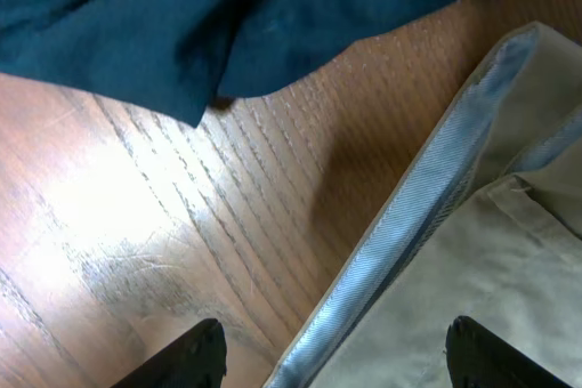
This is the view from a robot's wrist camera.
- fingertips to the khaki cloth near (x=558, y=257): 4.5 inches
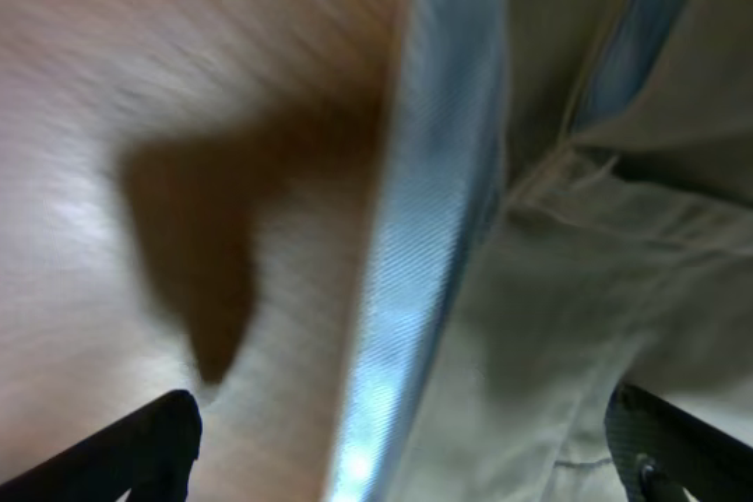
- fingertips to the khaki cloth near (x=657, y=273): 2.7 inches
